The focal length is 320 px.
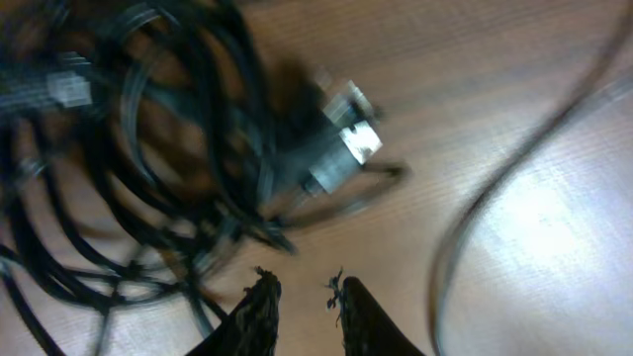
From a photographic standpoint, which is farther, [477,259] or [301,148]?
[477,259]

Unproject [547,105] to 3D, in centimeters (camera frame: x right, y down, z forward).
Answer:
(9.3, -3.0, 12.9)

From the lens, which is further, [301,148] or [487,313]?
[487,313]

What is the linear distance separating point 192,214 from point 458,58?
120 mm

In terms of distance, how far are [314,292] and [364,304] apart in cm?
7.4

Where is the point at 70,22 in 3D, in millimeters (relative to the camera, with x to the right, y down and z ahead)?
(-83, -53, 107)

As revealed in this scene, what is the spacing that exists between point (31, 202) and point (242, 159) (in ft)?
0.278

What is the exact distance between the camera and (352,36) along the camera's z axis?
11.6 cm

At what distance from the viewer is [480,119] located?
0.128 metres

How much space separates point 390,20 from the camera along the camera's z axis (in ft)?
0.379

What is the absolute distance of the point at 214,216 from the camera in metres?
0.129

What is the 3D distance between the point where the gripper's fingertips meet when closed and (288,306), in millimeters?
57

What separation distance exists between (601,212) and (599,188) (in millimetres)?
12

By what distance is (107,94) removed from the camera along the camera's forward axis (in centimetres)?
11.3

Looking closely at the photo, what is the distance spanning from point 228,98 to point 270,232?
0.056m

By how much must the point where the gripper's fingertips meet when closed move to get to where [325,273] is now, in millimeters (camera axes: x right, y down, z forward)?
(5, 8, 47)

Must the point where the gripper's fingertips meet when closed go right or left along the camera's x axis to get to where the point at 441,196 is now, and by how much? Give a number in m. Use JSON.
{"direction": "right", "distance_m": 0.054}

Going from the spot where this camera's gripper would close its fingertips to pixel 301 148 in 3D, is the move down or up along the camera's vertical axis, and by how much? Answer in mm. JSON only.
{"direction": "up", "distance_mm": 44}

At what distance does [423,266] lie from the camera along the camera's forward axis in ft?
0.476

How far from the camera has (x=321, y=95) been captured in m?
0.121

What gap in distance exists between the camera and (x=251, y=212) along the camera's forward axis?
0.127 m

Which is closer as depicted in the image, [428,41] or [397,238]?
[428,41]

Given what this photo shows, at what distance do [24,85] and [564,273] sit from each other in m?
0.223

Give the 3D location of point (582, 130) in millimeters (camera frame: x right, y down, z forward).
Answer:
(111, -20, 133)

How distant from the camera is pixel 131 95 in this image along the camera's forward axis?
0.113m
